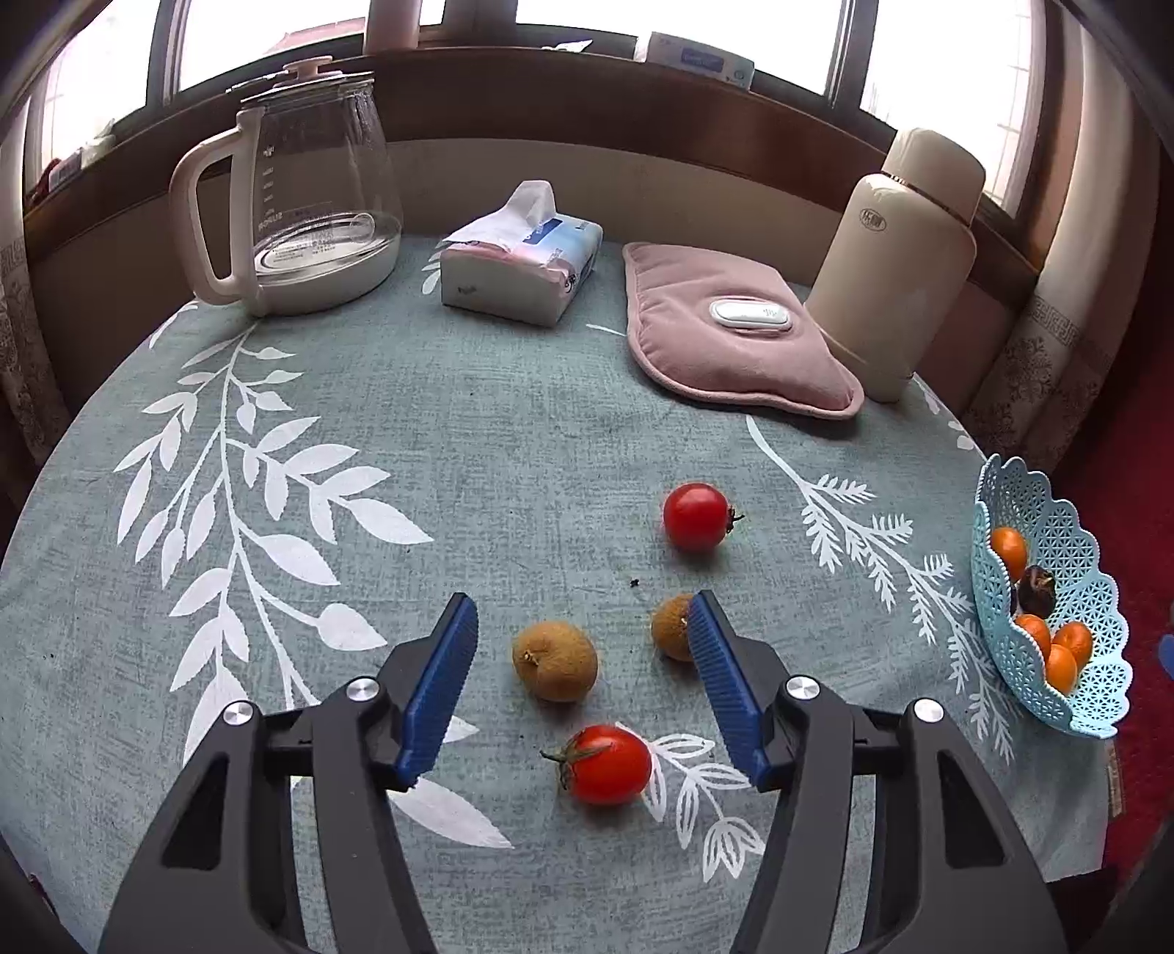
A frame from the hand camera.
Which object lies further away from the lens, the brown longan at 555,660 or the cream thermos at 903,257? Between the brown longan at 555,660 and the cream thermos at 903,257, the one lying at greater depth is the cream thermos.
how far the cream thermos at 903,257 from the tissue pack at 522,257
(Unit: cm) The segment joining the cream thermos at 903,257 and the tissue pack at 522,257 has a length of 28.8 centimeters.
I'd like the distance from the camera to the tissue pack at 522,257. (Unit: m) From the lens, the tissue pack at 522,257 is about 0.272 meters away.
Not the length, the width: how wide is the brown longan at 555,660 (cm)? The brown longan at 555,660 is roughly 2.8 centimeters across.
